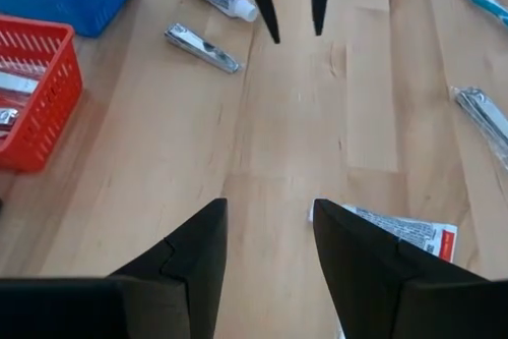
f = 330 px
> Would the hand remain short of the red basket seen at [38, 95] following a 20 centimeters forward move along its axis? Write 1 for yes and 0 for no.
0
> Left or right: which way must the jaws travel to line up with the red basket seen at [38, 95]? Answer in a sentence.
I'd say left.
